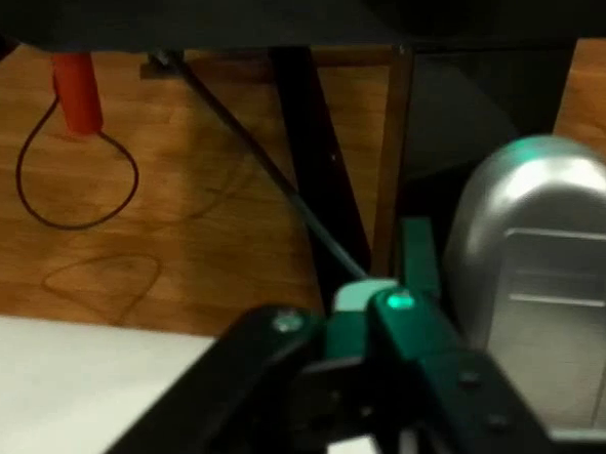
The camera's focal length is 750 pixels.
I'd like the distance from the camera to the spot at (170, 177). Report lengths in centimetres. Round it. 134cm
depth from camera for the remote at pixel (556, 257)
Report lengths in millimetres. 140mm
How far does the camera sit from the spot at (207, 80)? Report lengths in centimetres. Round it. 158cm
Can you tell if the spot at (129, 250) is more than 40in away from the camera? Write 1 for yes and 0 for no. 1
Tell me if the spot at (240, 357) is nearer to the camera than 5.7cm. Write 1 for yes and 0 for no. 0
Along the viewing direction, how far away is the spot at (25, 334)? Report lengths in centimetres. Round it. 43cm
